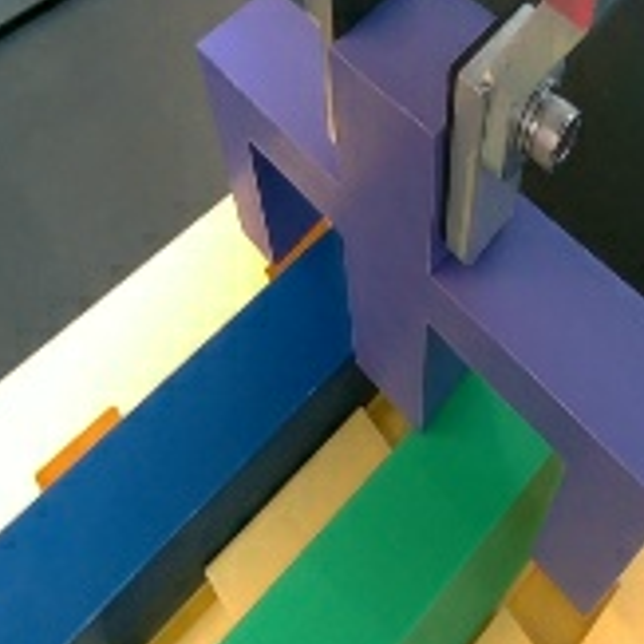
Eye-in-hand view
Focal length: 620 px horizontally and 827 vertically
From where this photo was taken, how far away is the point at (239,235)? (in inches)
10.6 inches
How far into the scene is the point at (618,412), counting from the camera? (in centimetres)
12.5 centimetres
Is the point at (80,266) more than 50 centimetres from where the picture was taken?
no
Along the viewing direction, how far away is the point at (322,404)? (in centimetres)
21.7 centimetres
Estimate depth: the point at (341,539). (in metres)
0.178 metres
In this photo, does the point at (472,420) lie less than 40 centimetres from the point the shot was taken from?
yes
